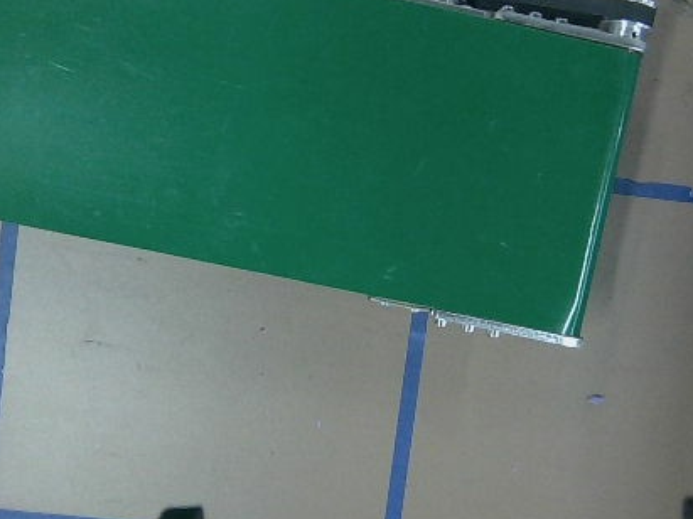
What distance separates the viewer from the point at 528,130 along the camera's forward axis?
389mm

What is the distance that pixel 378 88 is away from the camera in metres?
0.388

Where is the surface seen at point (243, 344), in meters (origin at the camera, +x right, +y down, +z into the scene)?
(-0.061, 0.050, 0.471)

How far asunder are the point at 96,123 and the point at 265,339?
0.522 feet

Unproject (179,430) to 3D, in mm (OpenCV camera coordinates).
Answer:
(-99, 102, 476)

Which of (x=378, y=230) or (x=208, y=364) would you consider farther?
(x=208, y=364)

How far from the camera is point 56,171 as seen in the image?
39.2 cm

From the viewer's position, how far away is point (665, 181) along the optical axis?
46.2 centimetres

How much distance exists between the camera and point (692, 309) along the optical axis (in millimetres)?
470

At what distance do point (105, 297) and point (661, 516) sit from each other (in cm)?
36.6

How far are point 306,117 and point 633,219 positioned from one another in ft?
0.700

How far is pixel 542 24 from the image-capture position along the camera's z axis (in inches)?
15.09

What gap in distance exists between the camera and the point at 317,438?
477 millimetres

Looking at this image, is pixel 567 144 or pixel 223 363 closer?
pixel 567 144

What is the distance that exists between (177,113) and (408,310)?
0.178 m

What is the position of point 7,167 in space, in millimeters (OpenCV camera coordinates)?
(-167, -46, 391)

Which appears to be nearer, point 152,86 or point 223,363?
point 152,86

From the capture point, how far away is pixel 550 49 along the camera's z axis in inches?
15.14

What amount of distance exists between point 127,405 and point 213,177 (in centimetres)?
16.4

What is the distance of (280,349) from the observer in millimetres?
471

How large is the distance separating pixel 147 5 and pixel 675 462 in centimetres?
40.5
